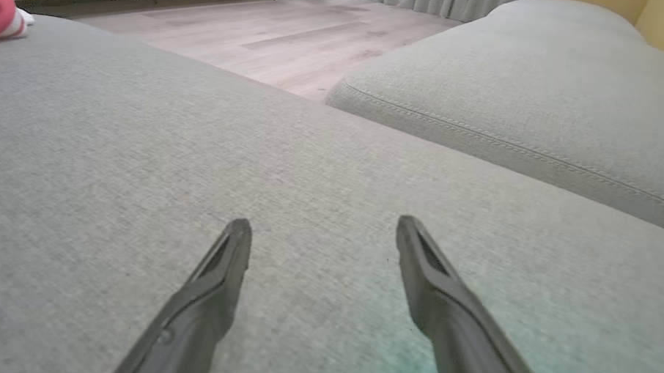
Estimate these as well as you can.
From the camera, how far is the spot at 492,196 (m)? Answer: About 0.191 m
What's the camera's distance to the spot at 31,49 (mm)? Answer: About 278 mm
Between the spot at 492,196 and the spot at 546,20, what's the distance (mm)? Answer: About 1024 mm
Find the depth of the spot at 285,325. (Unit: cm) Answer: About 10.4 cm
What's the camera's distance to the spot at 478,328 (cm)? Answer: About 6.9 cm
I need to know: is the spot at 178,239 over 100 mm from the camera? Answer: Yes
